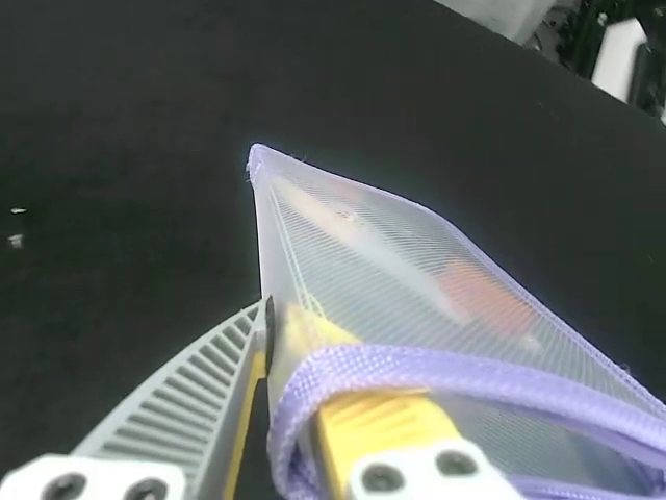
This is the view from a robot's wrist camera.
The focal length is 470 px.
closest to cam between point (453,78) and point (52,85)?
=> point (52,85)
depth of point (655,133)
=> about 36.2 cm
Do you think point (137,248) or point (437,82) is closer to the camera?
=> point (137,248)
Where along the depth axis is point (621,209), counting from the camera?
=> about 34.6 cm
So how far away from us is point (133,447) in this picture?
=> about 8.0 cm
